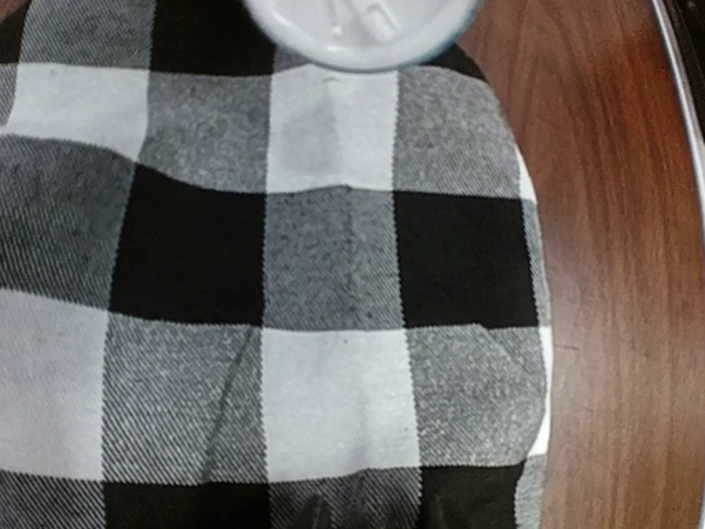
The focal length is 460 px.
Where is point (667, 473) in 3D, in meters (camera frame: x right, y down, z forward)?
(0.124, 0.083, 0.141)

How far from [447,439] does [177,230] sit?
3.51 inches

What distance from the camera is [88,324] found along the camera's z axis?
8.6cm

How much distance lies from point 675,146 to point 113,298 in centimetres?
23.6

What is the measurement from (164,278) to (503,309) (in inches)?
3.60

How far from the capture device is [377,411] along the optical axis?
0.12 meters

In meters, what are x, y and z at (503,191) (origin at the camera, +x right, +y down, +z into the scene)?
(0.044, -0.022, 0.130)

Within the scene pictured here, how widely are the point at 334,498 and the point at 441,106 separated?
0.11m

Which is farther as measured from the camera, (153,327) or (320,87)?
(320,87)

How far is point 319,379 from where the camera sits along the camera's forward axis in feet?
0.37

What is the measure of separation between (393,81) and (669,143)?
5.96 inches

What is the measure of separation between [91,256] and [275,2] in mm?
65

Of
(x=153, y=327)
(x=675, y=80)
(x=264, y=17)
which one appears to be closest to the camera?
(x=264, y=17)

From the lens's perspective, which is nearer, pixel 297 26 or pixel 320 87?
pixel 297 26

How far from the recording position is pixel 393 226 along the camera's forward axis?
12.7cm

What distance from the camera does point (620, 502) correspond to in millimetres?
135

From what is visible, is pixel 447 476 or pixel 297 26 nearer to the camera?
pixel 297 26

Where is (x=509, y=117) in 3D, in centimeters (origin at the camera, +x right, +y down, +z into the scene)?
(5.9, -5.7, 16.4)

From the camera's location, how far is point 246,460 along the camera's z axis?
0.10 meters

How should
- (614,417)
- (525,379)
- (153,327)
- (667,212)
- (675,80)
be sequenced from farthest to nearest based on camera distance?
(675,80)
(667,212)
(614,417)
(525,379)
(153,327)

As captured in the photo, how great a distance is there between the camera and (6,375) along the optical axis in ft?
0.24

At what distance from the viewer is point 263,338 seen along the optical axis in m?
0.11

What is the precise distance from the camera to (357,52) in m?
0.08
